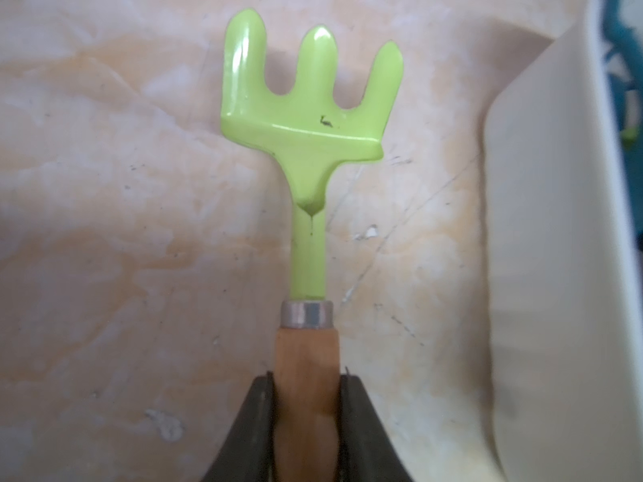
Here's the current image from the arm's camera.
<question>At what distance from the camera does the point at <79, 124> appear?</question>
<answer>11.2 cm</answer>
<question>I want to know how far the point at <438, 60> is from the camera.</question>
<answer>17.8 cm</answer>
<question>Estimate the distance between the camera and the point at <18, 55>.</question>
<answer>10.9 cm</answer>
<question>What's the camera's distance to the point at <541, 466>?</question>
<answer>11.4 cm</answer>
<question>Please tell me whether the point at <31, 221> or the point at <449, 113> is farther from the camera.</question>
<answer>The point at <449, 113></answer>
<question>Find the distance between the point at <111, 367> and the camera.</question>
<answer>10.1 cm</answer>
